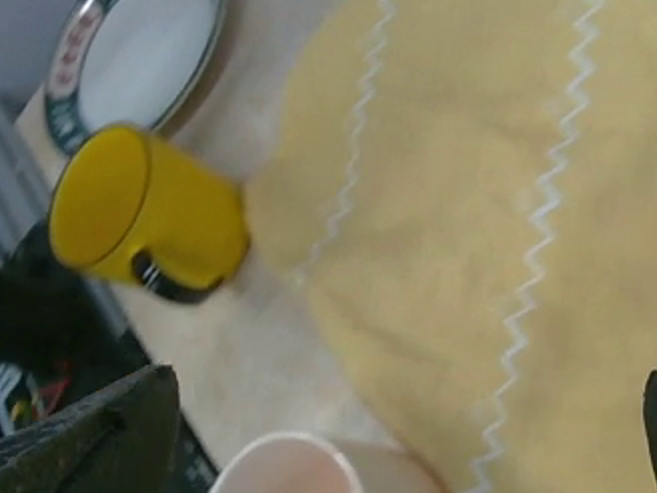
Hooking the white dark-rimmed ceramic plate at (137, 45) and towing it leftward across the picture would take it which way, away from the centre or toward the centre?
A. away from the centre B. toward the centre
A

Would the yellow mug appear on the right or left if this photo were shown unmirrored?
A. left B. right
A

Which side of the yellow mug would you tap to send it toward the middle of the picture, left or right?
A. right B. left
B

